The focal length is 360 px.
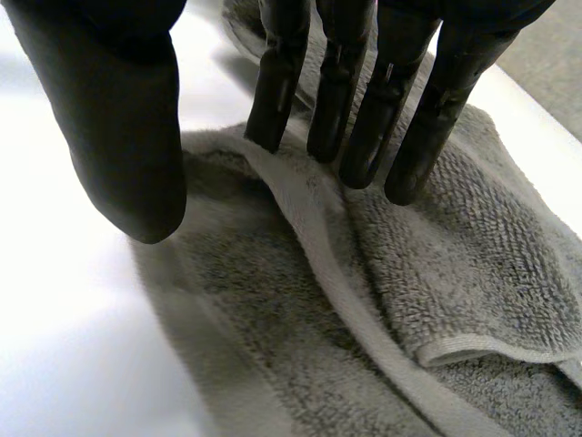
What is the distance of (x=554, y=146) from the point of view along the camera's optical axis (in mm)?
556

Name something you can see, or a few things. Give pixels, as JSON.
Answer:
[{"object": "towel", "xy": [436, 272]}]

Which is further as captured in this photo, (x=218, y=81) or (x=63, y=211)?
(x=218, y=81)

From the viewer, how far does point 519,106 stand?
0.625 meters

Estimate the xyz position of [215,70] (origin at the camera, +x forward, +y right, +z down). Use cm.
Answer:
(34.1, -6.9, -13.8)

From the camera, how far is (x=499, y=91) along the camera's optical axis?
0.641 meters

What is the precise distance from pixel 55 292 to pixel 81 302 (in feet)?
0.047

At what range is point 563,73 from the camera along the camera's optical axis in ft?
2.178

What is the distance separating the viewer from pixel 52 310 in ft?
0.600

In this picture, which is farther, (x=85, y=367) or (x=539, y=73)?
(x=539, y=73)

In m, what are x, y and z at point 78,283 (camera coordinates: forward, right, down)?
(0.193, -0.114, 0.037)

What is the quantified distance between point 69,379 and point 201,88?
9.66 inches

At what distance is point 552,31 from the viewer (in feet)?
2.252

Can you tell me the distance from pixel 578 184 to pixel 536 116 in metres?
0.201

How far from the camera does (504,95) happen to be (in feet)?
2.099

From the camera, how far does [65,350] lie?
0.174 metres

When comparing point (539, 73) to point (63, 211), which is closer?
point (63, 211)

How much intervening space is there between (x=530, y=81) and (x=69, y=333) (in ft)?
2.845
